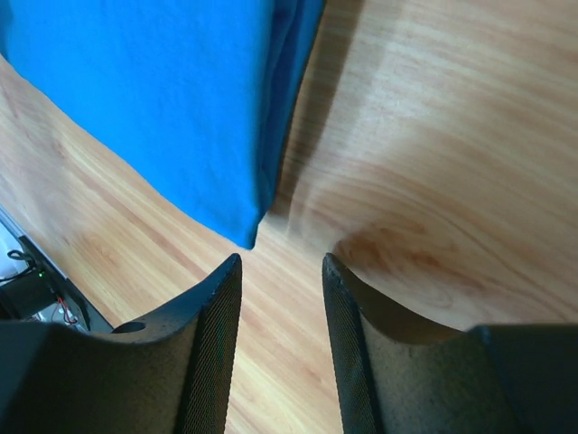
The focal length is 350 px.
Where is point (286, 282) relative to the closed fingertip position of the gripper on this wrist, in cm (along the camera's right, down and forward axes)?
(0.2, 1.3, 2.6)

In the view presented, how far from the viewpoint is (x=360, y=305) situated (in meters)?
0.091

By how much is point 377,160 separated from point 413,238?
0.095 feet

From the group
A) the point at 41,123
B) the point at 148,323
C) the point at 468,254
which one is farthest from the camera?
the point at 41,123

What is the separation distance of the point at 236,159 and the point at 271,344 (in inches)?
5.32

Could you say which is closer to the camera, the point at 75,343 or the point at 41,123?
the point at 75,343

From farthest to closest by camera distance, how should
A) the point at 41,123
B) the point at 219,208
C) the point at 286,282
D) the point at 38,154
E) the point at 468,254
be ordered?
the point at 38,154 > the point at 41,123 > the point at 286,282 > the point at 219,208 > the point at 468,254

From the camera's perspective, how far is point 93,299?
47.6 cm

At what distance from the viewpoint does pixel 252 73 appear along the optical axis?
96 mm

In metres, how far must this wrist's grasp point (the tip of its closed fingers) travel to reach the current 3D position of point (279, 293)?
0.040

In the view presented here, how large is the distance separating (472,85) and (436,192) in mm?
32

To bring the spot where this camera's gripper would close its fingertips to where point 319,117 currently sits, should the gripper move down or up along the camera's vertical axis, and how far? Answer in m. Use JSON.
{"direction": "up", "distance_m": 0.054}

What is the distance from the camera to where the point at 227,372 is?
110 mm

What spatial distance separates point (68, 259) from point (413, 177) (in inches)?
19.29

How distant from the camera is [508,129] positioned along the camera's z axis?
0.087 metres

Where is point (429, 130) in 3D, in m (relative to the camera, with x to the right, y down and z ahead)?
(0.041, -0.024, 0.100)

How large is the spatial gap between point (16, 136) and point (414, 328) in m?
0.441

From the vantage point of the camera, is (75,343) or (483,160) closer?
(75,343)

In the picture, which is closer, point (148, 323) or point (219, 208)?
point (148, 323)

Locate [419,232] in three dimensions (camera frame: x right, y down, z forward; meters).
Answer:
(0.044, 0.006, 0.116)

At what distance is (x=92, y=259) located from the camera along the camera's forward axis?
390 mm

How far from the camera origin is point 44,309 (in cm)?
57.1

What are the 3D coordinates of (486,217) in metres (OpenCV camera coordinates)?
(0.058, 0.001, 0.100)

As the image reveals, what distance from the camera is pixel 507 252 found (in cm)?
10.0

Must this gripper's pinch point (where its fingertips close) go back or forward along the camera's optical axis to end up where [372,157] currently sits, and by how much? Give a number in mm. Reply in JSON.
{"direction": "back", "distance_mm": 34}

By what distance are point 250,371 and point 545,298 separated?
7.90 inches

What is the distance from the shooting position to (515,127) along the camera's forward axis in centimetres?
8.6
